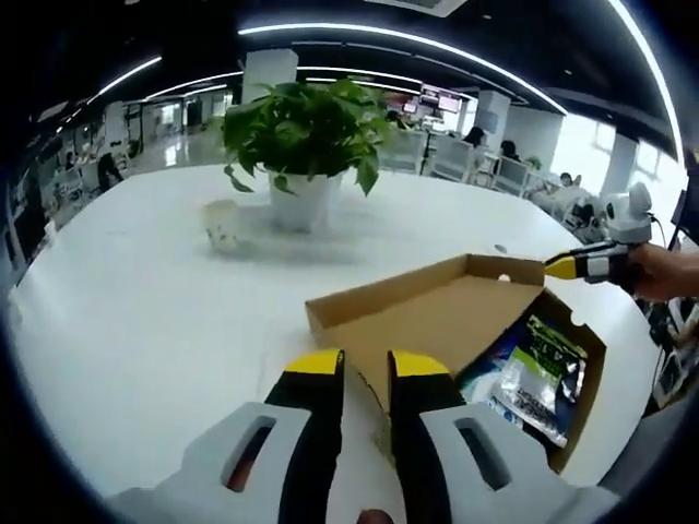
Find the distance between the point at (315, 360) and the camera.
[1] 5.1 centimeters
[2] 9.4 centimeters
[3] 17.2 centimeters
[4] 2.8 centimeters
[2]
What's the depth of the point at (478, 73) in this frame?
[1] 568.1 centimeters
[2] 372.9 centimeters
[2]
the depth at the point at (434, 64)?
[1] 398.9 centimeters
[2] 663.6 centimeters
[1]
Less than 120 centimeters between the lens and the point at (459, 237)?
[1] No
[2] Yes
[2]
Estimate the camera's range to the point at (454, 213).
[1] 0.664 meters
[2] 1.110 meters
[1]
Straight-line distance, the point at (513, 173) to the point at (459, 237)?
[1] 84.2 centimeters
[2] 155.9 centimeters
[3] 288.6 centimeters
[3]
